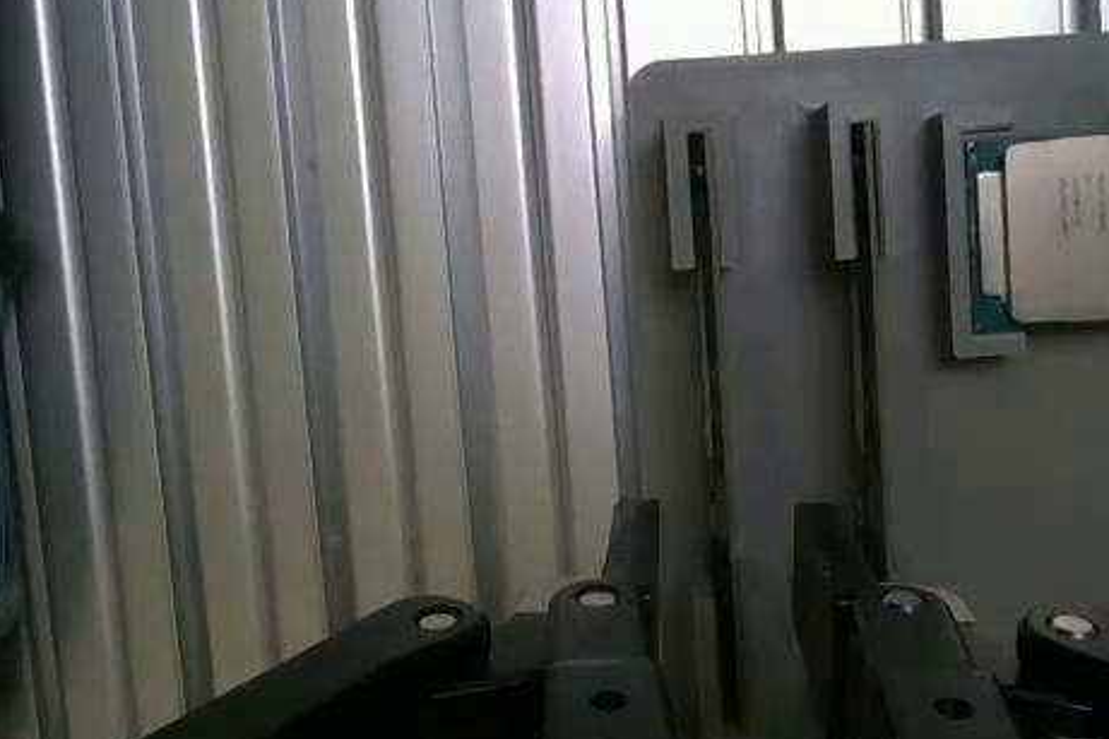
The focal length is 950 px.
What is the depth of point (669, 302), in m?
0.238
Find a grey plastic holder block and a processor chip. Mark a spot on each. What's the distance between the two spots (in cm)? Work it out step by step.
Grey plastic holder block: pixel (1095, 465), depth ≈ 23.4 cm
Processor chip: pixel (1086, 196), depth ≈ 21.7 cm
Difference in the image plane ≈ 6.6 cm
Depth difference = 23.4 - 21.7 = 1.7 cm
Total distance = √(difference in the image plane² + depth difference²) = √(6.6² + 1.7²) = 6.8 cm
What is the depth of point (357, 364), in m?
0.245
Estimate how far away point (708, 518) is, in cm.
23.9
